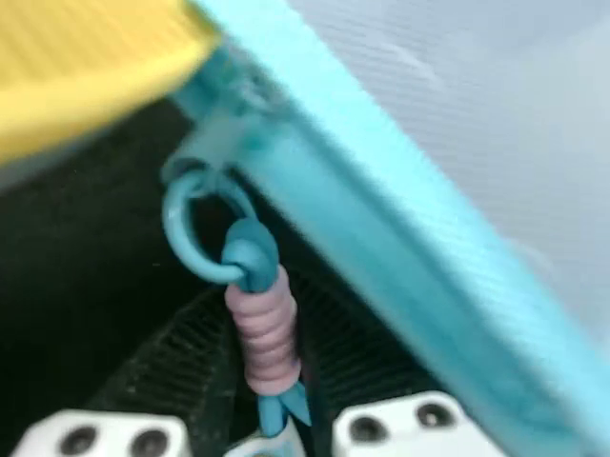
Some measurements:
camera depth of pixel (586, 84): 17.2 cm
camera-to-pixel (538, 35) distance: 17.3 cm
closer one (pixel (62, 156), pixel (550, 167)): pixel (62, 156)
